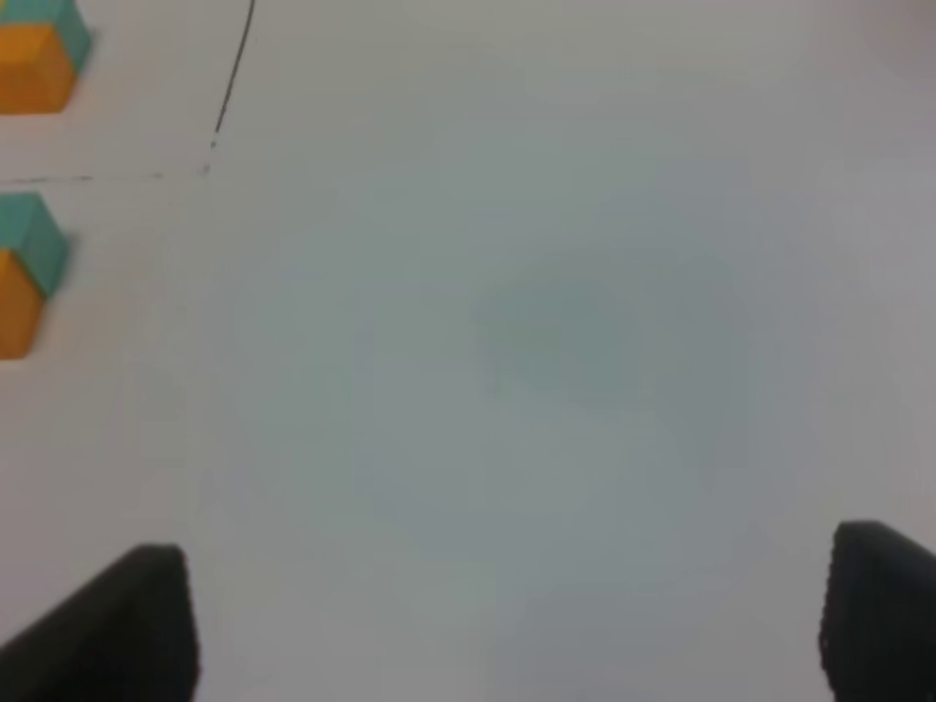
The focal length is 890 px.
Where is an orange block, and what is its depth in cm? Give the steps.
Position in the image: (21, 299)
Edges: (21, 268), (21, 357)
Apparent span = 357 − 268 = 89 px
Real span ≈ 4.1 cm
Depth = focal length × real span / apparent span = 890 × 4.1 / 89 = 41.0 cm
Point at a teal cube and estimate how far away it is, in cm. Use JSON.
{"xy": [31, 233], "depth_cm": 41.2}
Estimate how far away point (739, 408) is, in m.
0.368
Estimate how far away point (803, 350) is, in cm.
38.7
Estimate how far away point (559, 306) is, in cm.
40.7
